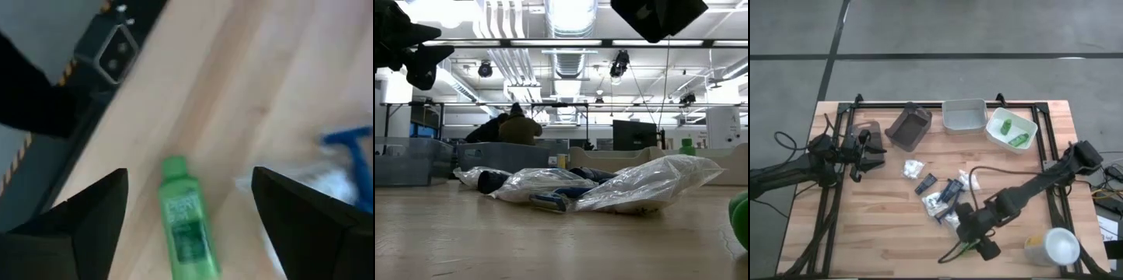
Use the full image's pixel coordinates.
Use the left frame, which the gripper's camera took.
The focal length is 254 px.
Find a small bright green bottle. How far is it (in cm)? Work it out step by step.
Location: (185, 229)
Edges: (163, 223), (207, 216)
Span in the image = sqrt((207 - 163)^2 + (223 - 216)^2) = 45 px
Real span ≈ 3.5 cm
Distance from the camera = focal length * real span / span in the image = 254 * 3.5 / 45 = 19.8 cm
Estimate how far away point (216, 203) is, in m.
0.217
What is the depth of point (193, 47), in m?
0.248
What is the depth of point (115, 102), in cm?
25.0
